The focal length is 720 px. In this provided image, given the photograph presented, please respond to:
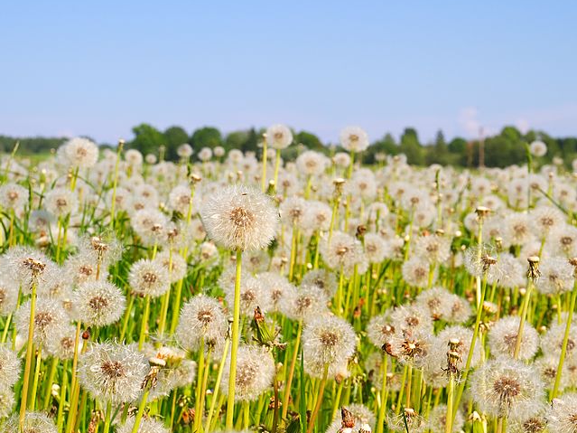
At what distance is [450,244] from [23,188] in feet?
10.2

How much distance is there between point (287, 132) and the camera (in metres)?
5.50

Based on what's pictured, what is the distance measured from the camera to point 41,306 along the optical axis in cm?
257

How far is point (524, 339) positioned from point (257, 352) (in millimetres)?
1162

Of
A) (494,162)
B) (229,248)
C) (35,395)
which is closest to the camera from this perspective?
(229,248)

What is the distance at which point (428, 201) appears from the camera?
6.50m

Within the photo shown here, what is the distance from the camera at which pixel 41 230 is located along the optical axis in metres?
4.64

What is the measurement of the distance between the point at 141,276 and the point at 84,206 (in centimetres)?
319

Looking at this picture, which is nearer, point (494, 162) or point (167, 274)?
point (167, 274)

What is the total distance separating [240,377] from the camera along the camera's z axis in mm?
2402

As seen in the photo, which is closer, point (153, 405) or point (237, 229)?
point (237, 229)

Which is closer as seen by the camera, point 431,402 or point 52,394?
point 52,394

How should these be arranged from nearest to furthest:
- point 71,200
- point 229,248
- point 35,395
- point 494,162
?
point 229,248
point 35,395
point 71,200
point 494,162

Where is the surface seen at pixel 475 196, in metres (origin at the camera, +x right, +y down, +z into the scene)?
(2.17, -0.23, 8.26)

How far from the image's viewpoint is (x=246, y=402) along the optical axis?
2.40m

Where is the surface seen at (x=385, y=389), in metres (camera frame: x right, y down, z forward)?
(0.34, 0.62, 2.55)

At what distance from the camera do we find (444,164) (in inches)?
952

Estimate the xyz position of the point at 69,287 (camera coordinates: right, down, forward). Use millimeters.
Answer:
(-893, 292, 2967)

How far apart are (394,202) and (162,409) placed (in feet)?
16.9

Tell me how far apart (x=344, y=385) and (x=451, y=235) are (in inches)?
86.1

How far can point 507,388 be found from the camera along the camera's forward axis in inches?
81.8

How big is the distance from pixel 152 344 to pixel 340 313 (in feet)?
3.91

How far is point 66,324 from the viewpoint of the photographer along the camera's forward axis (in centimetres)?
261
